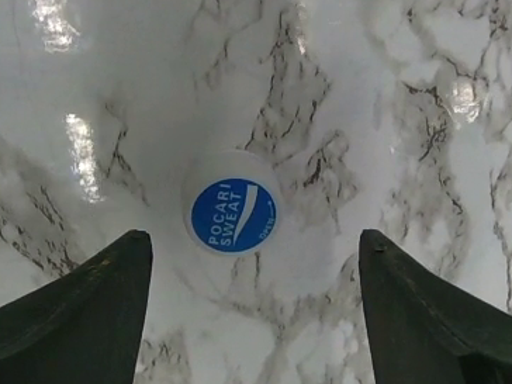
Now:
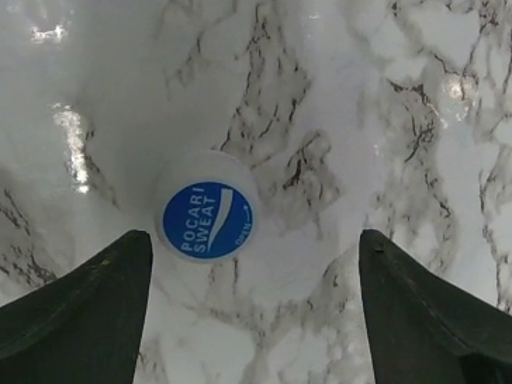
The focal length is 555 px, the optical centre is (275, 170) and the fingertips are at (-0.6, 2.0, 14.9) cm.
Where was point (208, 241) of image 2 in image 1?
[234, 235]
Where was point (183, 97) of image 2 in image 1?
[210, 99]
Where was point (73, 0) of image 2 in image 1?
[109, 9]
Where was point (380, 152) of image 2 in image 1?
[395, 151]
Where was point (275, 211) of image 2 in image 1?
[296, 207]
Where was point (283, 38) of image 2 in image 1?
[305, 43]
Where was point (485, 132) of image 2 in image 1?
[496, 133]
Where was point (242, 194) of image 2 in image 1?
[267, 190]
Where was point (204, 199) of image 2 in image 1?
[231, 194]
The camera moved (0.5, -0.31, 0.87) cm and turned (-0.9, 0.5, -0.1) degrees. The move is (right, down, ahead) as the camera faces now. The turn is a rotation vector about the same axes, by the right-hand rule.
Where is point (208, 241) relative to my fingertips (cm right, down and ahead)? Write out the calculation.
Same point in image 1: (234, 235)
Lens distortion: small
Without the rotation = (234, 235) rotated by (0.9, -0.5, 0.1) degrees = (229, 226)
Shift in x = 229 - 208 = 21 px
Pixels from centre = 229 - 275 = -46 px
Depth = (focal length · move right - pixels from centre · move ahead) / shift = (555 · 0.5 - (-46) · 0.87) / 21 = (277.5 - (-40.02)) / 21 = 317.52 / 21 = 15.1 cm
Right of the camera = (x - centre x) · depth / focal length = (208 - 275) · 15.1 / 555 = -1.8 cm
Down from the camera = (y - centre y) · depth / focal length = (241 - 170) · 15.1 / 555 = 1.9 cm
From the fingertips = (right, down, depth) - fingertips = (-1.8, 1.9, 15.1) - (-0.6, 2.0, 14.9) = (-1.2, -0.1, 0.2) cm
Would closing now pinch that exact spot? yes
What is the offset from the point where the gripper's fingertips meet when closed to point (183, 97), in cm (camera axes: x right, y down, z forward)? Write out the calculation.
Same point in image 1: (210, 99)
Lens distortion: small
Without the rotation = (210, 99) rotated by (0.9, -0.5, 0.1) degrees = (205, 90)
Shift in x = 205 - 183 = 22 px
Pixels from centre = 205 - 275 = -70 px
Depth = (focal length · move right - pixels from centre · move ahead) / shift = (555 · 0.5 - (-70) · 0.87) / 22 = (277.5 - (-60.9)) / 22 = 338.4 / 22 = 15.4 cm
Right of the camera = (x - centre x) · depth / focal length = (183 - 275) · 15.4 / 555 = -2.6 cm
Down from the camera = (y - centre y) · depth / focal length = (97 - 170) · 15.4 / 555 = -2.0 cm
From the fingertips = (right, down, depth) - fingertips = (-2.6, -2.0, 15.4) - (-0.6, 2.0, 14.9) = (-2.0, -4.0, 0.5) cm
Would closing now pinch that exact spot? no
